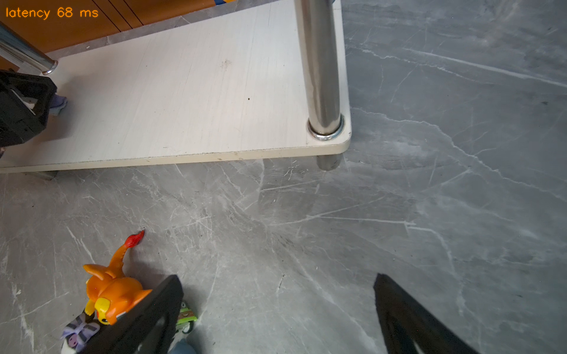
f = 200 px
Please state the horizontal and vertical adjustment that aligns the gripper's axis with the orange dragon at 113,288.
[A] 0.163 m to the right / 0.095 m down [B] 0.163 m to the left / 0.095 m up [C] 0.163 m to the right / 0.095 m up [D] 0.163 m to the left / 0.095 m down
[D] 0.163 m to the left / 0.095 m down
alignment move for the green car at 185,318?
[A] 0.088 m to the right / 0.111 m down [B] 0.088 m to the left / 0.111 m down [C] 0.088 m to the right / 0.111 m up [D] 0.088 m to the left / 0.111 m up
[B] 0.088 m to the left / 0.111 m down
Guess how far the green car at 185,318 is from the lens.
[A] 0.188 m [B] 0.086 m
[A] 0.188 m
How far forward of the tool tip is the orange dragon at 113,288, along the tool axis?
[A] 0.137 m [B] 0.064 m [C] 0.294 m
[B] 0.064 m
